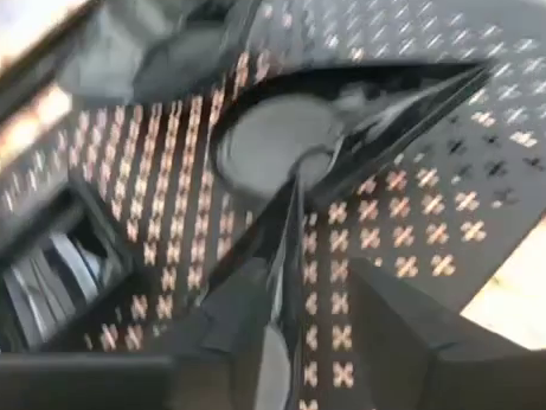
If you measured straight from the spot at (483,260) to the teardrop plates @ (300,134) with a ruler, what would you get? ~74 millimetres.
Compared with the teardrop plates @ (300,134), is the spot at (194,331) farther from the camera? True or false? False.
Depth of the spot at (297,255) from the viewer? ~126 millimetres.
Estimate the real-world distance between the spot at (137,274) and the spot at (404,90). ~111 millimetres.
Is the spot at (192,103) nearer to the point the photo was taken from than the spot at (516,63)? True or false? False.
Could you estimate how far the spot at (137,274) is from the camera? ~136 millimetres.
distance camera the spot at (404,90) ~128 millimetres.
